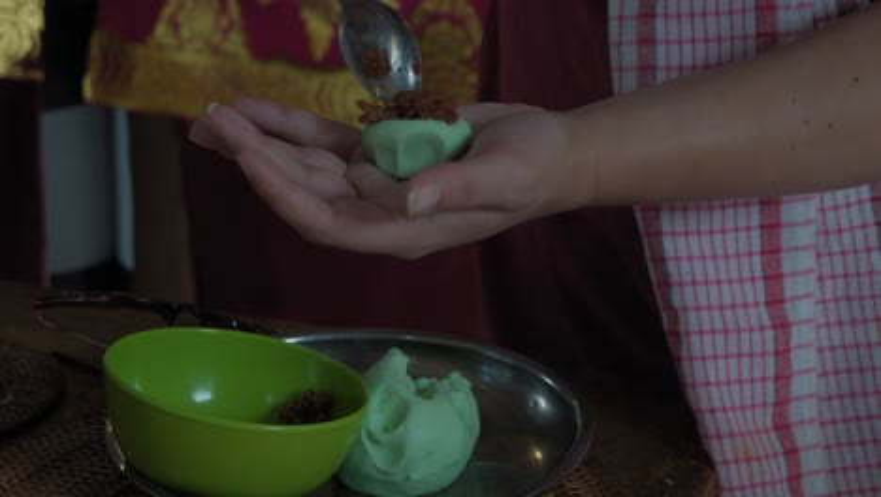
The green dough ball located at (413, 144): more than 20 inches from the lens or not? Return a boolean.

True

What depth would a depth sensor at the camera report for the bowl rim?

26.6 inches.

depth of point (857, 42)

29.7 inches.

